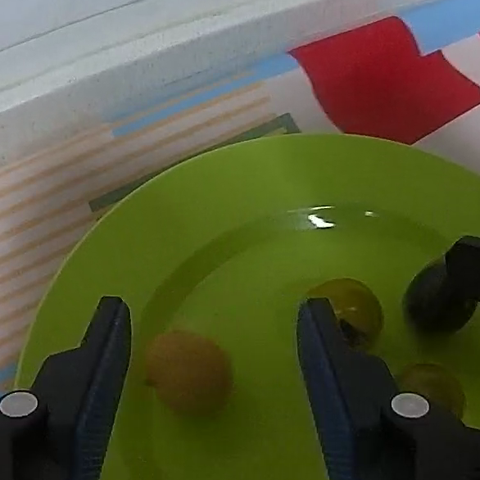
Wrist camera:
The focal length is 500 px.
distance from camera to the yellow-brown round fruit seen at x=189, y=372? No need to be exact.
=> About 0.14 metres from the camera.
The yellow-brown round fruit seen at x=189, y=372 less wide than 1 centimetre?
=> no
